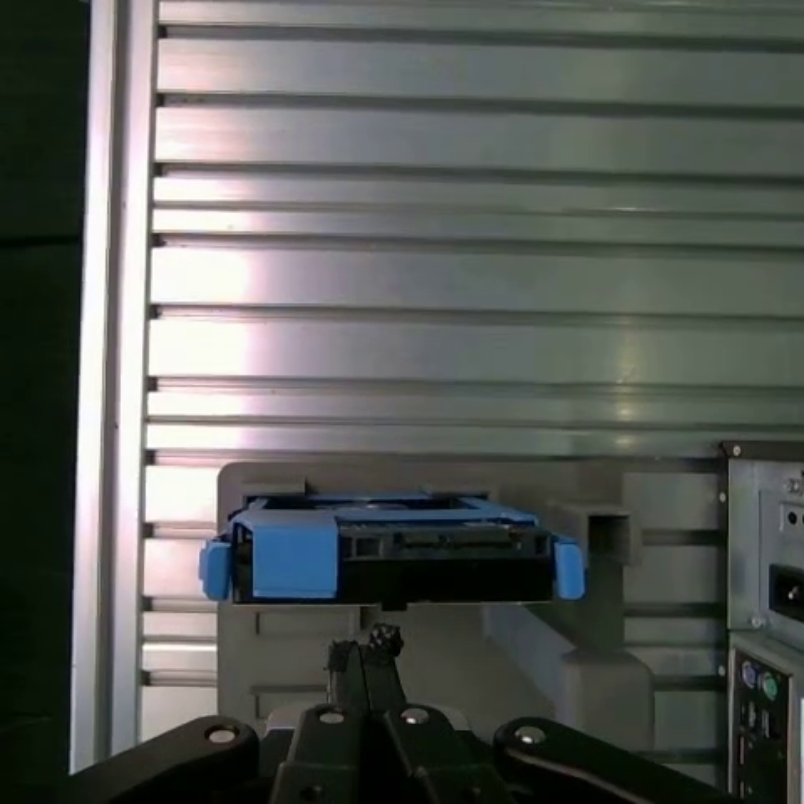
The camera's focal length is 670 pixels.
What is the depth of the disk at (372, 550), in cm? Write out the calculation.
Physical size ≈ 10.7 cm
Edge pixels: (228, 549), (582, 553)
Apparent size = sqrt((582 - 228)^2 + (553 - 549)^2) = 354 px
Distance from the camera = focal length * physical size / apparent size = 670 * 10.7 / 354 = 20.3 cm
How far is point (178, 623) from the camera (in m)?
0.357
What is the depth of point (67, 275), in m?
1.162
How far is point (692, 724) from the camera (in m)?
0.357
